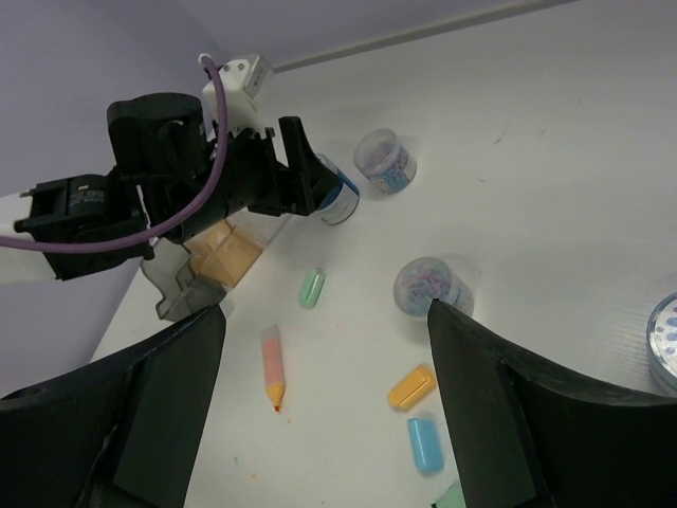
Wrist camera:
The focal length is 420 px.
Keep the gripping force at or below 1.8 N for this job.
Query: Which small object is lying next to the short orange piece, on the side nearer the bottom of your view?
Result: A short blue piece is lying next to the orange one.
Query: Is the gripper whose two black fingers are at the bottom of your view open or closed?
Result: It is open, with its two fingers spread well apart.
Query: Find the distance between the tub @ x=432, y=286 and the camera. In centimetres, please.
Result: about 37.0cm
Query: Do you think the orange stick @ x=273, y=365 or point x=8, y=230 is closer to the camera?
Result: point x=8, y=230
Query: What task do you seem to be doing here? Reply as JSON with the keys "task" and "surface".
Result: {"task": "handling or sorting small containers and colourful pieces", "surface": "white tabletop"}
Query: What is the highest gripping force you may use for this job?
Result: 1.8 N
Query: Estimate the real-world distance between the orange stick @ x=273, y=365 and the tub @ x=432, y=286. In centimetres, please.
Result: about 22.4cm
